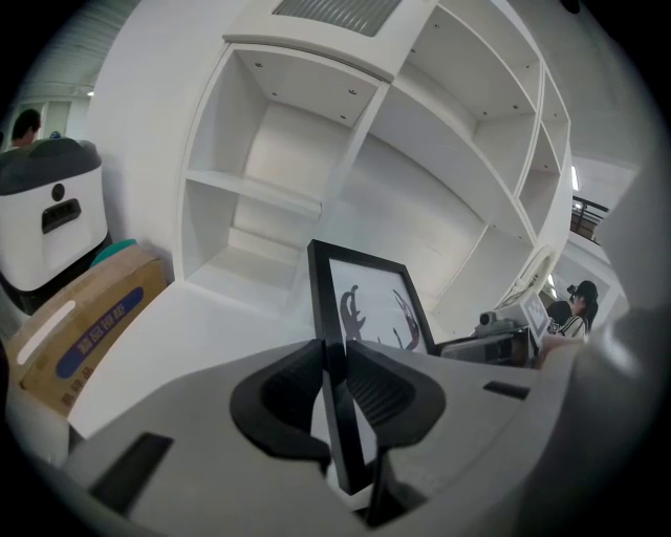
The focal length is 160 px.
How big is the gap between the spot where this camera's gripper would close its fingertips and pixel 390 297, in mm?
66

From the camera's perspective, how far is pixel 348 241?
1.803ft

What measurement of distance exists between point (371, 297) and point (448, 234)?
0.626 metres

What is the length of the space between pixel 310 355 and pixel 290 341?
0.254 meters

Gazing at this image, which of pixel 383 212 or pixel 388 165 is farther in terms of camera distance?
pixel 383 212

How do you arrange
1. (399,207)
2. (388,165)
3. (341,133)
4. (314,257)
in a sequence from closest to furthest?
(314,257)
(341,133)
(388,165)
(399,207)

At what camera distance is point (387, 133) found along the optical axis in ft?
1.108

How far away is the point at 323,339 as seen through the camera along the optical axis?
0.115m

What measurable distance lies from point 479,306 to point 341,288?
2.350 ft

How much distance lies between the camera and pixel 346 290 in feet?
0.447

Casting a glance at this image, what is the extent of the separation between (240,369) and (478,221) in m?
0.869

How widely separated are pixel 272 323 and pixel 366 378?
301mm

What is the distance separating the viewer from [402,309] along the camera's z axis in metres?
0.150

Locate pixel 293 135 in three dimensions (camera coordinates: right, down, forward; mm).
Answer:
(-120, -374, 371)

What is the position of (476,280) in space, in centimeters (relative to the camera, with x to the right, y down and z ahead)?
(61.7, 6.4, 55.4)

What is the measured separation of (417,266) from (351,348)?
2.047 ft

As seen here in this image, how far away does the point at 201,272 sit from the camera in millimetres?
338

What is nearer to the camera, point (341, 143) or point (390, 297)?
point (390, 297)

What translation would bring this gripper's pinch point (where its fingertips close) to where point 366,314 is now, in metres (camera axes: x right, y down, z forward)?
(0.020, -0.011, 0.024)

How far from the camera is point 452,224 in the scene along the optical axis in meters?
0.549

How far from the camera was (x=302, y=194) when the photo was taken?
426mm

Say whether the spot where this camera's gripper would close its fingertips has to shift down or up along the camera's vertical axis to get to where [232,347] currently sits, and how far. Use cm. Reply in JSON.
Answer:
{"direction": "down", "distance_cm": 9.8}

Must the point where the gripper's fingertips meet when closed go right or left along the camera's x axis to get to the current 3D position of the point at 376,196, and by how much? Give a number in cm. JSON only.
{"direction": "right", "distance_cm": 12.9}

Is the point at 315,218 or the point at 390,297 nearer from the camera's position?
the point at 390,297

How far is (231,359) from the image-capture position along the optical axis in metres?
0.224

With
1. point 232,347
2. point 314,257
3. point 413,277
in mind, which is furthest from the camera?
point 413,277

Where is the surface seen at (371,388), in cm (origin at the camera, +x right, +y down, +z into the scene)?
(2.2, 7.3, 7.9)
